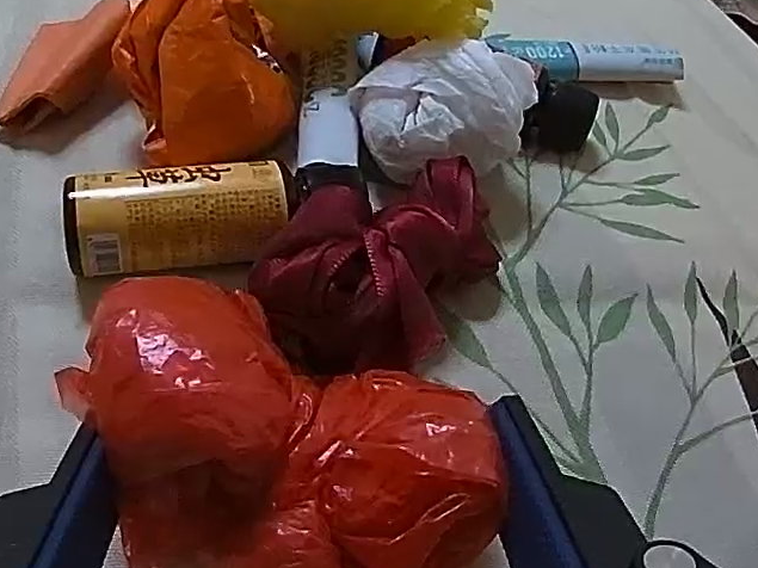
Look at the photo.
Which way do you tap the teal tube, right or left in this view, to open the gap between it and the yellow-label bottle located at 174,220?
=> right
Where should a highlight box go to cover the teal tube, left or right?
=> right
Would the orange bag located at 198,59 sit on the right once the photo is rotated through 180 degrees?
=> yes
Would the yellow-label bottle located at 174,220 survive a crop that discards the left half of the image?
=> no
